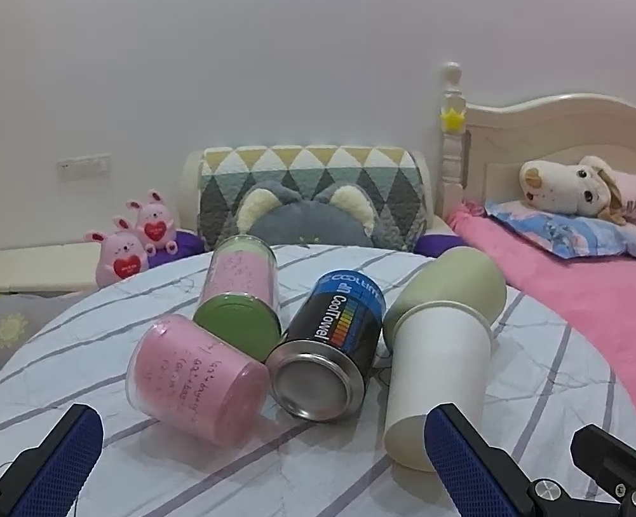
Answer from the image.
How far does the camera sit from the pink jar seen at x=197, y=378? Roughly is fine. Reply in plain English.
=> About 200 millimetres.
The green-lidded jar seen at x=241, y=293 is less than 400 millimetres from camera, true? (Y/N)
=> Y
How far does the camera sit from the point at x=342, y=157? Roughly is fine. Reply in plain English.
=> About 1183 millimetres from the camera.
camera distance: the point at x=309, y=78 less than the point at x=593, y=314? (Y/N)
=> N
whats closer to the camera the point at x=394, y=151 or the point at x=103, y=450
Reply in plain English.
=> Closer: the point at x=103, y=450
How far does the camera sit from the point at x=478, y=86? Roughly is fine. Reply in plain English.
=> It's 1204 millimetres away.
